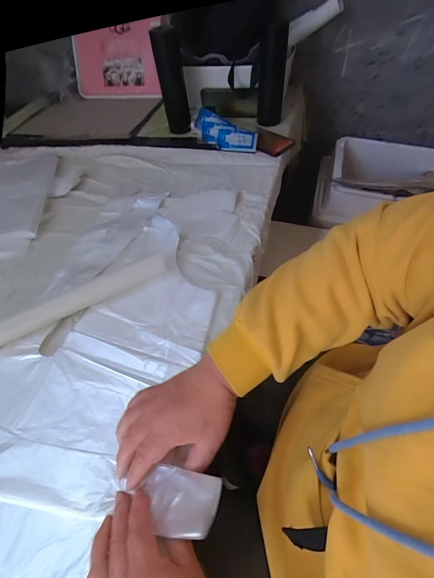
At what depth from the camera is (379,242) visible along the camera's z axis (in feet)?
0.913

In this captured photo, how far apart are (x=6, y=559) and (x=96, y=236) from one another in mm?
472

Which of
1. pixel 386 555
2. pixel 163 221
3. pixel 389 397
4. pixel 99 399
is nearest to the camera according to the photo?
pixel 386 555

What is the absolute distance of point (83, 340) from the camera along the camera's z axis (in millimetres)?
464

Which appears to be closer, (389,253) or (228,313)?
(389,253)

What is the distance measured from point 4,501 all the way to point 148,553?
18.7cm

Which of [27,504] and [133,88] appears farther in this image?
[133,88]

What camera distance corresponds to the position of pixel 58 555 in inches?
12.62

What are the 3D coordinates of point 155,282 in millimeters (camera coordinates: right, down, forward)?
(-101, -11, 514)

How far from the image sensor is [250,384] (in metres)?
0.340

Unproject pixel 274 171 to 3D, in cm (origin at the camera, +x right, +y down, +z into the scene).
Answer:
(12.5, -25.6, 67.5)

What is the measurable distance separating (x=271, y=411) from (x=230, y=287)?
20.7cm

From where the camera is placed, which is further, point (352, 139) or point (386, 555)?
point (352, 139)

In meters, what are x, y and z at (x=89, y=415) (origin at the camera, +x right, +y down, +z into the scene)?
(-0.165, 0.164, 0.404)

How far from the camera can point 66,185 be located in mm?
694

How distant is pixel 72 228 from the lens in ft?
2.082

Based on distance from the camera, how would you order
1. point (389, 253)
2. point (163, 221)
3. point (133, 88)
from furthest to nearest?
point (133, 88) > point (163, 221) > point (389, 253)

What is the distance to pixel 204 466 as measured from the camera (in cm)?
33.4

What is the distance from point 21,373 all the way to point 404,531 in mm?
464

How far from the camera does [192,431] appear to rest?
0.323 meters

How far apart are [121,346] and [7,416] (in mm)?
165

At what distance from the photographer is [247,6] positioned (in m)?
0.623

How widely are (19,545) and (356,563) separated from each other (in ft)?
1.091
